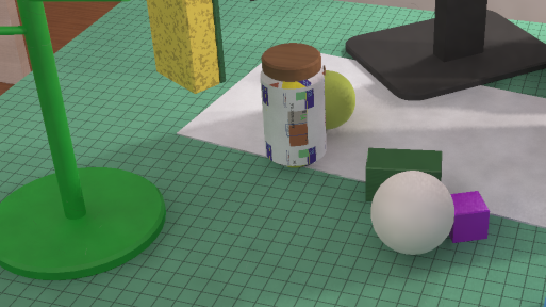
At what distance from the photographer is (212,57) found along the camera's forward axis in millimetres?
786

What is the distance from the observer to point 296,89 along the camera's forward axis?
0.84m

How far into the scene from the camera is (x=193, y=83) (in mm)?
785

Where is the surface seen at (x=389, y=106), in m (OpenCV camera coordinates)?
(0.128, -0.052, 0.992)

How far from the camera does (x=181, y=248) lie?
2.631 feet

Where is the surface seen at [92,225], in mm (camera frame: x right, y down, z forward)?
(-159, 64, 816)

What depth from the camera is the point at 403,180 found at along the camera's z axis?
747mm

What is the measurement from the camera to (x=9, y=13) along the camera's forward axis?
2.34 m

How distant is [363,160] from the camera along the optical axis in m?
0.90

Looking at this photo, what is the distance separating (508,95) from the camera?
1.00m

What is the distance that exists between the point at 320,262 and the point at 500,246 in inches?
6.21

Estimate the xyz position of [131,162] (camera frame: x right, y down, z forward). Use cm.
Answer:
(-14.2, 0.9, 92.6)

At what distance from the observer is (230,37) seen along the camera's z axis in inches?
45.88
